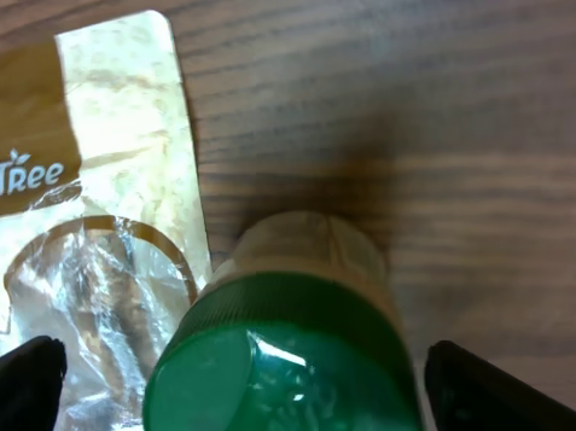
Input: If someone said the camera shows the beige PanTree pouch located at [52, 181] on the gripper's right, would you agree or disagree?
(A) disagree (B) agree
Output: (A)
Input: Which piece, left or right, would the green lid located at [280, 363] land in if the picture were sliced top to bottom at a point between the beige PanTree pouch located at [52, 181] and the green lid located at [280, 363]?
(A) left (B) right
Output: (B)
